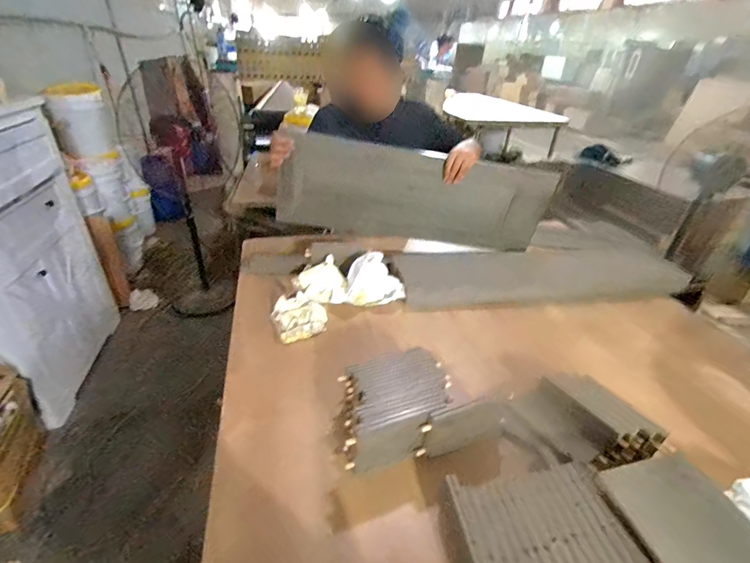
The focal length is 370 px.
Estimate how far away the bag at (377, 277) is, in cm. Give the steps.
Endpoints: (347, 288), (404, 288)
Actual size: about 15.4 cm
Size in the image = 404 - 347 = 57 px
Depth = focal length * actual size / size in the image = 370 * 15.4 / 57 = 100.0 cm
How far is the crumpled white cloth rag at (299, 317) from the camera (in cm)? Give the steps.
Endpoints: (272, 324), (324, 307)
Actual size: about 13.2 cm
Size in the image = sqrt((324 - 272)^2 + (324 - 307)^2) = 55 px
Depth = focal length * actual size / size in the image = 370 * 13.2 / 55 = 88.8 cm
